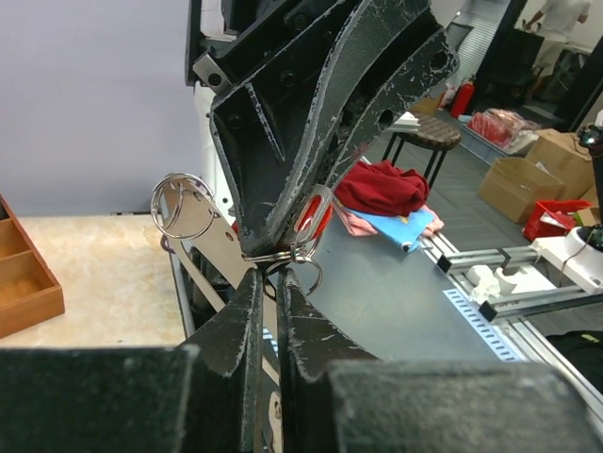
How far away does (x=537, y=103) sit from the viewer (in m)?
4.277

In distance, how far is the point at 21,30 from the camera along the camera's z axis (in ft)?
1.828

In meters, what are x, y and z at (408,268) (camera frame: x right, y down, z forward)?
(0.202, 0.080, 0.794)

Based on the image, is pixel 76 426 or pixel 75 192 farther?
pixel 75 192

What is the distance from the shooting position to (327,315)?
0.100 metres

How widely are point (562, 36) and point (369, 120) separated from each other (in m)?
4.815

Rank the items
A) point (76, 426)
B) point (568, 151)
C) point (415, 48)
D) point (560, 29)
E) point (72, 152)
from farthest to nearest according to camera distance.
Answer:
point (560, 29) > point (568, 151) > point (72, 152) > point (415, 48) > point (76, 426)

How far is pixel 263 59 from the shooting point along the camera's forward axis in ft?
0.608

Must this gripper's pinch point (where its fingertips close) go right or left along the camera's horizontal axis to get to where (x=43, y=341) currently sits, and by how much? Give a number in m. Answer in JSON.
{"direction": "left", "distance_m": 0.313}

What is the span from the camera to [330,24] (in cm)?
16.7

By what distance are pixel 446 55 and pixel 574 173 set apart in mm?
3200

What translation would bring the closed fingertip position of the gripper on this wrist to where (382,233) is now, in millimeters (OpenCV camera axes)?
(172, -5, 679)

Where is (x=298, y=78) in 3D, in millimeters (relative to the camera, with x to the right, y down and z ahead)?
(-2, -64, 177)

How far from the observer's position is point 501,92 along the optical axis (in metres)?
4.412

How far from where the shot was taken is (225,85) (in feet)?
0.610

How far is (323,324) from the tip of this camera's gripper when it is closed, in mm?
53

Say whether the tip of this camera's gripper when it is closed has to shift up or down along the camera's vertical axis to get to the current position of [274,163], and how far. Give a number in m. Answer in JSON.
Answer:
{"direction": "up", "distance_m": 0.044}

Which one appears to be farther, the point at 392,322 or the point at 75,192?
the point at 75,192

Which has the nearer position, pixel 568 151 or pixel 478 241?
pixel 478 241

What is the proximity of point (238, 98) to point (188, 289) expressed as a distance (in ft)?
1.602

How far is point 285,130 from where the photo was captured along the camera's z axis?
16.7 cm

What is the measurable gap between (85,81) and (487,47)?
458.9 centimetres

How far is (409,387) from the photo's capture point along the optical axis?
0.121 ft

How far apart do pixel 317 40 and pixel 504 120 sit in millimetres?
4081

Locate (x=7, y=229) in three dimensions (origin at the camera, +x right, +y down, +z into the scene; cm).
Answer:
(-43.5, 0.5, 56.5)

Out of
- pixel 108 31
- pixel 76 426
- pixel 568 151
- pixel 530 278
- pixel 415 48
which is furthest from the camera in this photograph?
pixel 568 151

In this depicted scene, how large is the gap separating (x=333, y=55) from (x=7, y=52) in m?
0.639
